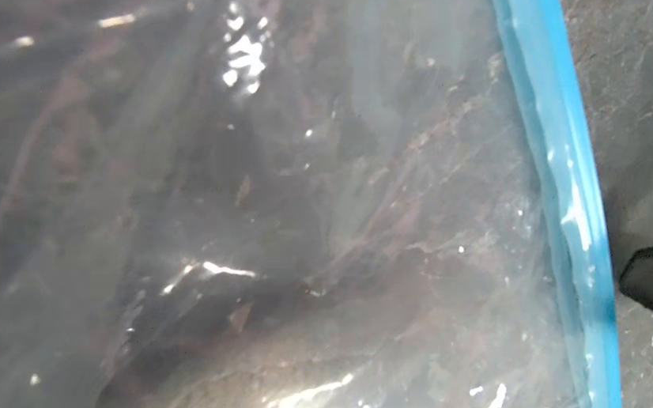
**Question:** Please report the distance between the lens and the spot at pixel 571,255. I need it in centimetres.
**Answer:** roughly 16.9 cm

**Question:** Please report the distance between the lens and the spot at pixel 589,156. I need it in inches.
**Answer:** roughly 6.2 in

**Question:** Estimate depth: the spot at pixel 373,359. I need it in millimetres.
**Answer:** roughly 131 mm

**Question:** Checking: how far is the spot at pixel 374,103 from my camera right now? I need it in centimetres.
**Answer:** roughly 11.8 cm

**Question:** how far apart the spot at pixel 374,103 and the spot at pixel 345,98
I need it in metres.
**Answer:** roughly 0.008 m

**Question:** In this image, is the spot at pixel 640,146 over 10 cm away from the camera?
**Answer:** yep

